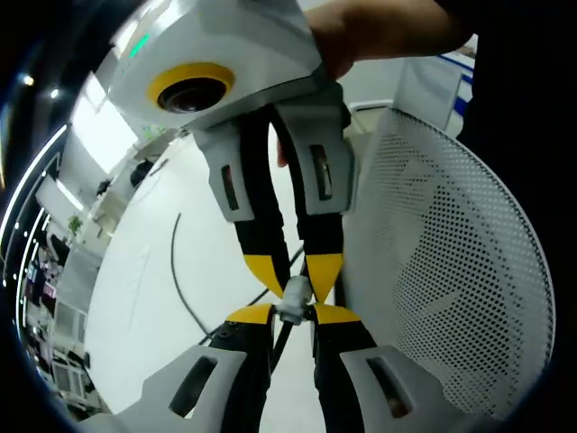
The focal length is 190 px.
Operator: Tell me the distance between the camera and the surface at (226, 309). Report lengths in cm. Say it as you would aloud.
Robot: thirty-one centimetres
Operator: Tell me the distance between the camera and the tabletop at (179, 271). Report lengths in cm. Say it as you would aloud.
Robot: forty centimetres
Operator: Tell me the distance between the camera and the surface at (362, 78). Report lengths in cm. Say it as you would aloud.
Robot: one hundred fifty-one centimetres
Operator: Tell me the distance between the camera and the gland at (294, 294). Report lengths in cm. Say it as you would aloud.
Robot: eleven centimetres
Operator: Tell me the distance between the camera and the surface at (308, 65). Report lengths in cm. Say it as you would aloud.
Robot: five centimetres
